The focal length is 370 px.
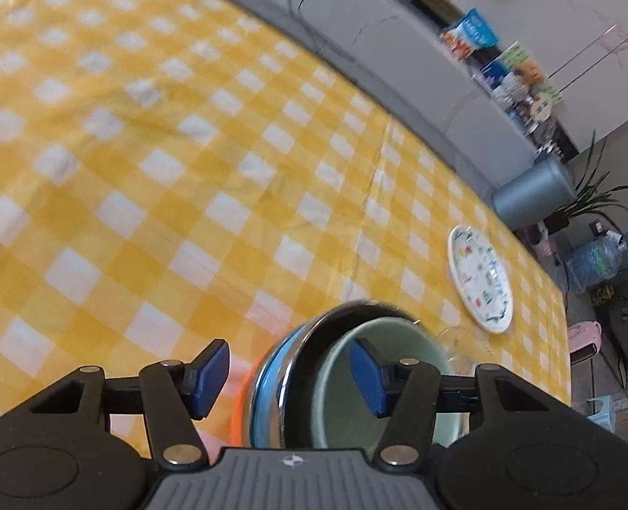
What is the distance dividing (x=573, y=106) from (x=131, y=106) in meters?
2.06

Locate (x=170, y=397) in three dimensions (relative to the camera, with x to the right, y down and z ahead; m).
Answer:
(-0.034, 0.034, 0.078)

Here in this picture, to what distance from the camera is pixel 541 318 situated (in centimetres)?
53.9

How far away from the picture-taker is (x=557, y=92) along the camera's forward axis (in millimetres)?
1457

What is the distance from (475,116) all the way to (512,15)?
57.2 centimetres

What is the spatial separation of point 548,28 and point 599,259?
144.3cm

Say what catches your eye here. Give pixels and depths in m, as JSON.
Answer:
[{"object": "yellow checked cloth", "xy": [142, 175], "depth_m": 0.247}]

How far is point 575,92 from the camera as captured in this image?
1.43 meters

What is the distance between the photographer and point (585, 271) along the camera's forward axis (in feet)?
6.40

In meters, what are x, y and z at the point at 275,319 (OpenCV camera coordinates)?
(-0.027, 0.046, 0.261)

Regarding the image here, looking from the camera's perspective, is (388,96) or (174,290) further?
(388,96)

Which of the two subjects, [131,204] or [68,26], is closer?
[131,204]

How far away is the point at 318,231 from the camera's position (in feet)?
1.06

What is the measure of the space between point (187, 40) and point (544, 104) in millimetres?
1825

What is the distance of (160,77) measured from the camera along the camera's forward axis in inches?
11.69

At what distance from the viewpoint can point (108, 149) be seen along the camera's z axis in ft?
0.78

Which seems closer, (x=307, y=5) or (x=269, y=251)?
(x=269, y=251)

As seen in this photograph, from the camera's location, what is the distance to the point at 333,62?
1369 mm
